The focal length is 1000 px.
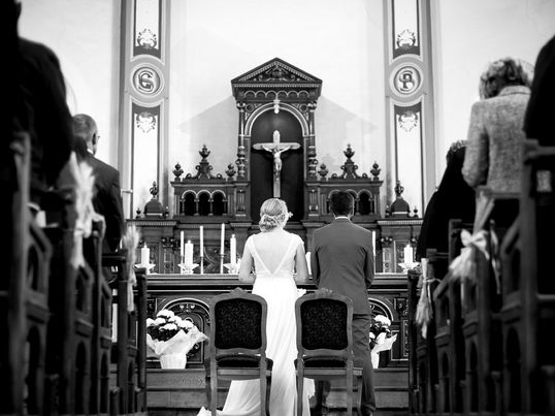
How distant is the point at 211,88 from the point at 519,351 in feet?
28.9

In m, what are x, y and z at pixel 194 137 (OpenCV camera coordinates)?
(-0.99, -0.84, 11.99)

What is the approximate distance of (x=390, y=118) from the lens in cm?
1188

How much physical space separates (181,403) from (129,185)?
175 inches

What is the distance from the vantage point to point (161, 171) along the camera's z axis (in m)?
11.7

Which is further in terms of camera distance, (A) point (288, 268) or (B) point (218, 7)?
(B) point (218, 7)

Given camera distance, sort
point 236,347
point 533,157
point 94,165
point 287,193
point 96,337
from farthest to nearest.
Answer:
1. point 287,193
2. point 236,347
3. point 94,165
4. point 96,337
5. point 533,157

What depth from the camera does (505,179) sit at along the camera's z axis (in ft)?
14.1

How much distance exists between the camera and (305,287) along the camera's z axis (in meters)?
8.72

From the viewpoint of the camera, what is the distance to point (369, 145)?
1192 cm

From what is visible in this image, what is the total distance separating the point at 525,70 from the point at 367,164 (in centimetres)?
732

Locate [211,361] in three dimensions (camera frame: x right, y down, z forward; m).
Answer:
(-0.44, 1.03, 6.67)

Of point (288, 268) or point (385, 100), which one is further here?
point (385, 100)

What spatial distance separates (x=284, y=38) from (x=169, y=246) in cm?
296

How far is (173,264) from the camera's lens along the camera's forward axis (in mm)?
11242

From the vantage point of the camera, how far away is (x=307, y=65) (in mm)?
12166

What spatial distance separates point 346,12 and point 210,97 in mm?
1960

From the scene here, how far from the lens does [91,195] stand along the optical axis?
418 centimetres

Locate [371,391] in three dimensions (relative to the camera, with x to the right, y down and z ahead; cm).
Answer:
(66, 129, 702)

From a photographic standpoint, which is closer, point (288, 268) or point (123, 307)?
point (123, 307)

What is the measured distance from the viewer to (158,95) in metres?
12.0

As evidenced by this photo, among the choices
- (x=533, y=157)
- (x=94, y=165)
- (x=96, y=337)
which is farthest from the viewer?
(x=94, y=165)

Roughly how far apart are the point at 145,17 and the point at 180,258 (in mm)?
3023
